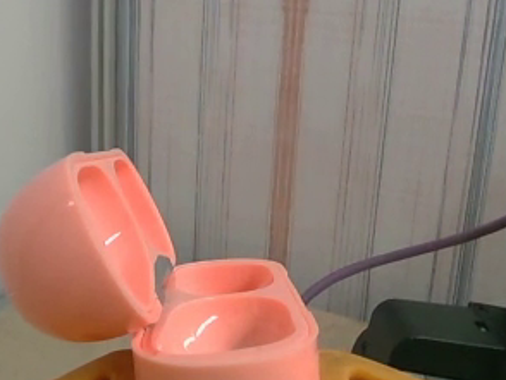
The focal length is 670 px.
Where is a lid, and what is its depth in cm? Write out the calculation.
Pixel: (81, 239)
Endpoints: (43, 172), (123, 332)
Span in pixels = sqrt((123 - 43)**2 + (332 - 172)**2) = 179 px
True span ~ 2.0 cm
Depth = focal length * true span / span in pixels = 670 * 2.0 / 179 = 7.5 cm
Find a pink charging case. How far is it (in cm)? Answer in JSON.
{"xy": [222, 358], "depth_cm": 6.8}
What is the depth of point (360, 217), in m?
0.805
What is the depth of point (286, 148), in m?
0.829
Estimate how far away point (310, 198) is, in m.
0.828
